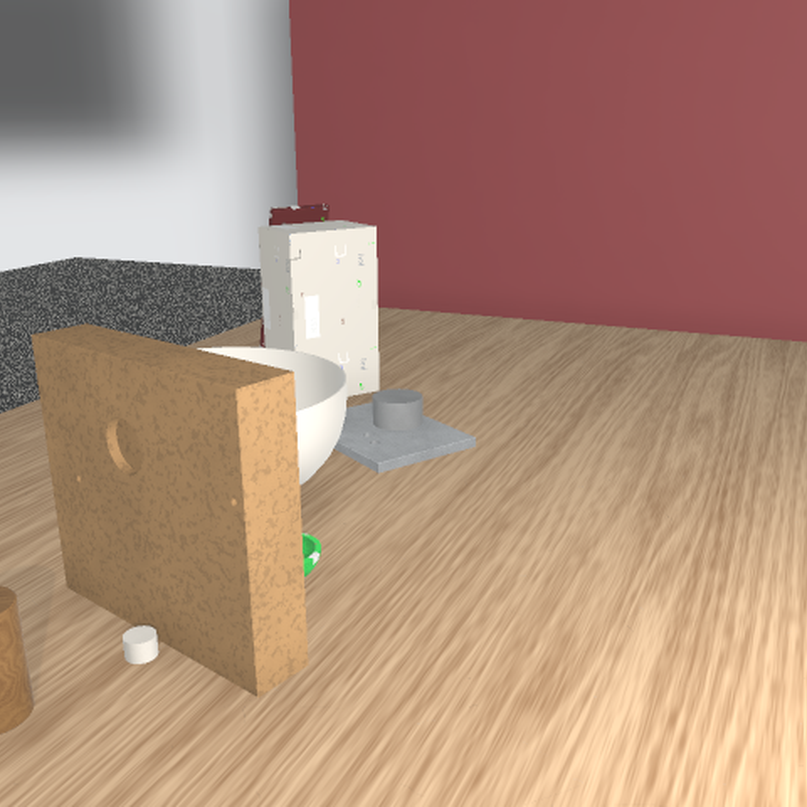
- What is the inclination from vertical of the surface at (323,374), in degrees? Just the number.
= 3
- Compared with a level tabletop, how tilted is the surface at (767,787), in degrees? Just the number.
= 0
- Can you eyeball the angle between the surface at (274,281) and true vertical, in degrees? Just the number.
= 0
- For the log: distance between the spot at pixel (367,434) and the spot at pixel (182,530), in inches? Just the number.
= 15
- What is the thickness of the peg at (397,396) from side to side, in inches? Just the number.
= 2
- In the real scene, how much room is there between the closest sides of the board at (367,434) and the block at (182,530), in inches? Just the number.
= 10
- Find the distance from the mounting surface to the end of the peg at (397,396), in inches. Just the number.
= 1
